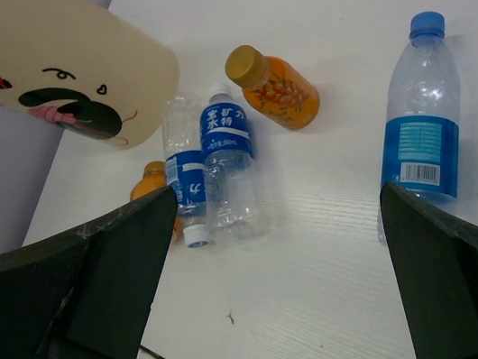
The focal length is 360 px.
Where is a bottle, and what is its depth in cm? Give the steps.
Position in the image: (275, 88)
Opposite edges: (253, 107), (290, 65)
Apparent size = √((290 − 253)² + (107 − 65)²) = 56 px
True size ≈ 5.8 cm
Depth = focal length × true size / apparent size = 360 × 5.8 / 56 = 37.3 cm
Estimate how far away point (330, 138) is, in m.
0.404
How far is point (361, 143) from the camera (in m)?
0.382
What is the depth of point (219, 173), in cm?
41.3
